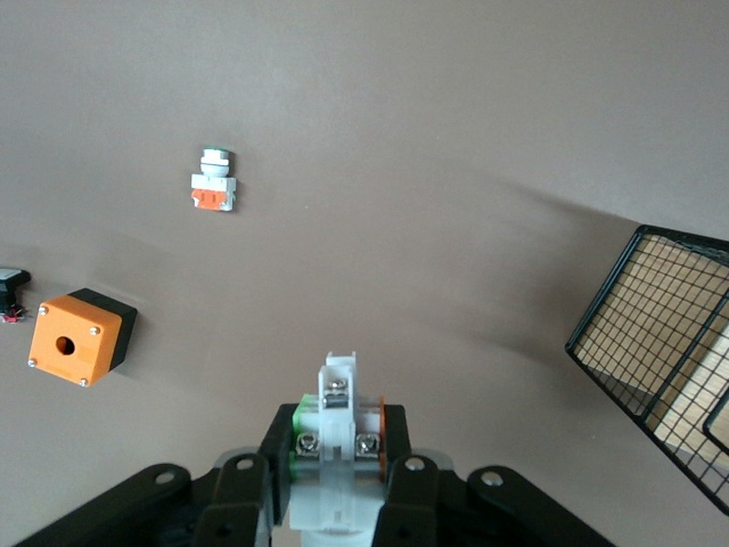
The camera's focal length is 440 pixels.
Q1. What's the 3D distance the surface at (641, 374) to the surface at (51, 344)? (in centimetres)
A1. Looks like 58.3 centimetres.

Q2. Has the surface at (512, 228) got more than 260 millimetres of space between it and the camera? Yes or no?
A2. yes

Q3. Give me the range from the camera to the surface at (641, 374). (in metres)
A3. Looks like 0.382 metres.

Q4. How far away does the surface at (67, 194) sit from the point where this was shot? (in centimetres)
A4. Maybe 49.1 centimetres.

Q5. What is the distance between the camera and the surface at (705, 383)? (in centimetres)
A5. The surface at (705, 383) sits about 32.1 centimetres away.

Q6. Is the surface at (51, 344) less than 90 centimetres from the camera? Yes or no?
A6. yes

